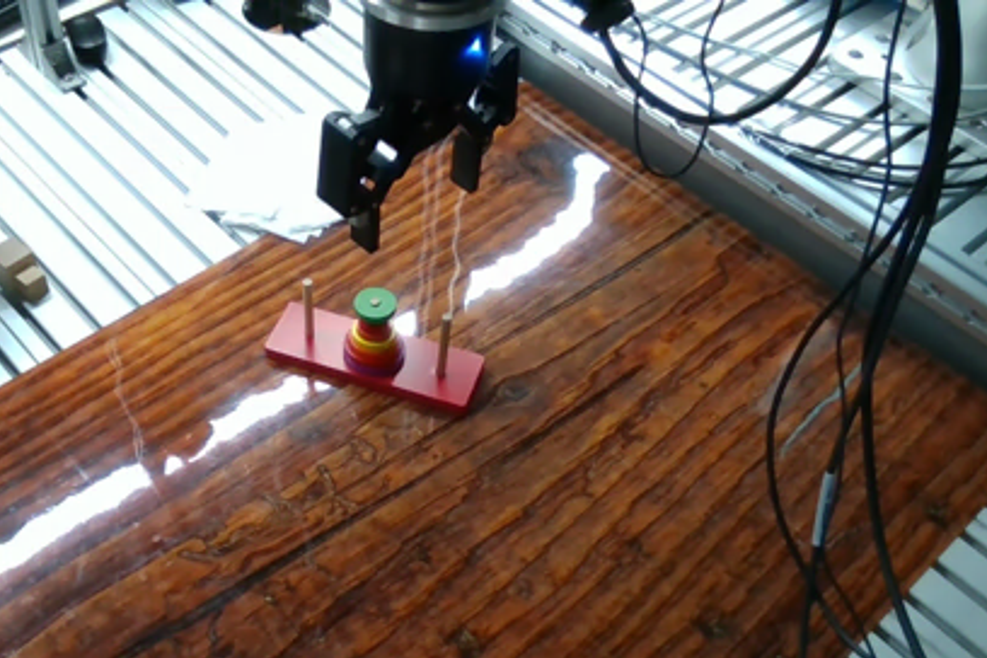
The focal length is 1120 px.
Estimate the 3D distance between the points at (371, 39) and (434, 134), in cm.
8.0
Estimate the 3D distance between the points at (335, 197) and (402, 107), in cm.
6.6
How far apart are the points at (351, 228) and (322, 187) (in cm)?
4.4
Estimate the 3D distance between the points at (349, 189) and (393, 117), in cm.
4.8
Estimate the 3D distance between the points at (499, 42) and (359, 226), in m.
0.141
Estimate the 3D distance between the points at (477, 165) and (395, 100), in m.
0.113
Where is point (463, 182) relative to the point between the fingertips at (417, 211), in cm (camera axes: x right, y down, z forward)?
3.2, -2.3, 1.6
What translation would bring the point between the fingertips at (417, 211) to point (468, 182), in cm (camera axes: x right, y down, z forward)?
3.5, -2.2, 1.2
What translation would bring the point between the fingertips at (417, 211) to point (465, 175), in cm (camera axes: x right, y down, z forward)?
3.3, -2.6, 0.9
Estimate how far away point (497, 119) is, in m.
0.729
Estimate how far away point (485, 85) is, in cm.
71.8
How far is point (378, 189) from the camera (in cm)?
68.0
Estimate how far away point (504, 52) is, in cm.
68.8
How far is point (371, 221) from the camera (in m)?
0.700
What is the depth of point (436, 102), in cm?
66.8
